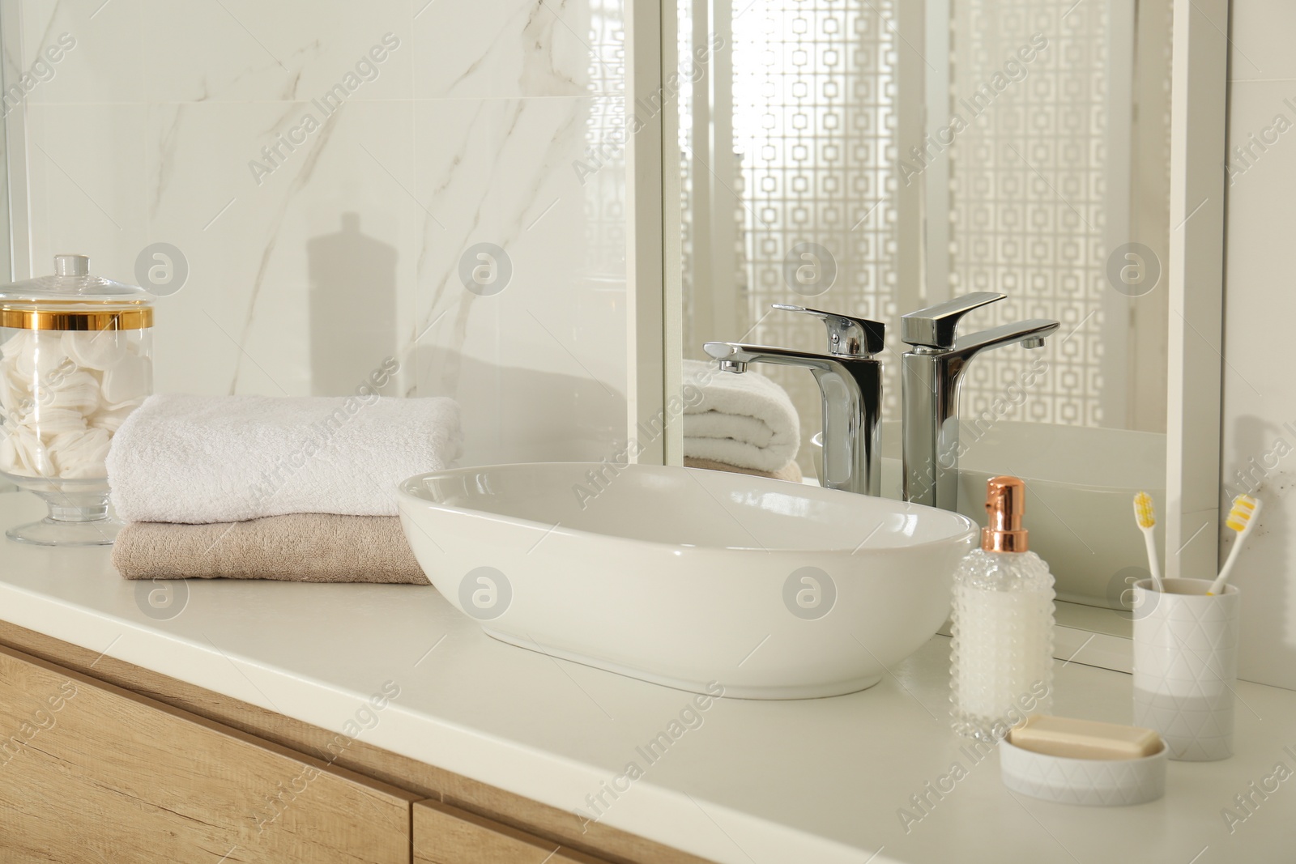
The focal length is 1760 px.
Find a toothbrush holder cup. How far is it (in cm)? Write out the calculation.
Pixel: (1186, 666)
Endpoints: (1179, 579), (1194, 760)
Apparent size = √((1194 - 1179)² + (760 - 579)²) = 182 px
Real size ≈ 11.7 cm
Depth = focal length × real size / apparent size = 1760 × 11.7 / 182 = 113.1 cm
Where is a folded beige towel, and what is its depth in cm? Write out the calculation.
Pixel: (271, 550)
Endpoints: (113, 550), (411, 552)
Apparent size = √((411 - 113)² + (552 - 550)²) = 298 px
Real size ≈ 26.0 cm
Depth = focal length × real size / apparent size = 1760 × 26.0 / 298 = 153.6 cm
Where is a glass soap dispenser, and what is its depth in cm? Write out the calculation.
Pixel: (1002, 624)
Endpoints: (995, 741), (1010, 477)
Apparent size = √((1010 - 995)² + (741 - 477)²) = 264 px
Real size ≈ 17.4 cm
Depth = focal length × real size / apparent size = 1760 × 17.4 / 264 = 116.0 cm
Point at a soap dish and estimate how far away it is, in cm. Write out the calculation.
Pixel: (1082, 777)
Endpoints: (1001, 770), (1164, 784)
Apparent size = √((1164 - 1001)² + (784 - 770)²) = 164 px
Real size ≈ 9.9 cm
Depth = focal length × real size / apparent size = 1760 × 9.9 / 164 = 106.2 cm
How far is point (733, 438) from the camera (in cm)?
156.2
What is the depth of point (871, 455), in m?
1.455
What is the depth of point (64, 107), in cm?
207.8
